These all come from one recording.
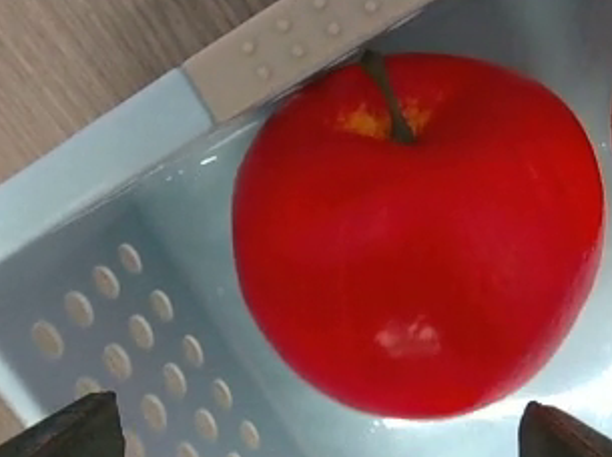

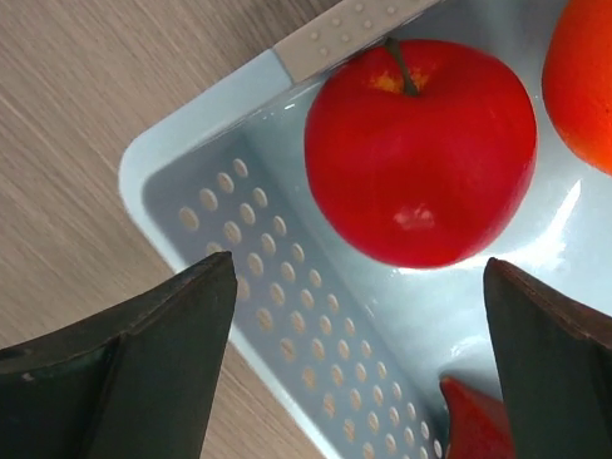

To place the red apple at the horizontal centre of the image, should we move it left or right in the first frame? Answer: Left
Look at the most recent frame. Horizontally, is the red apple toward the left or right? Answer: Right
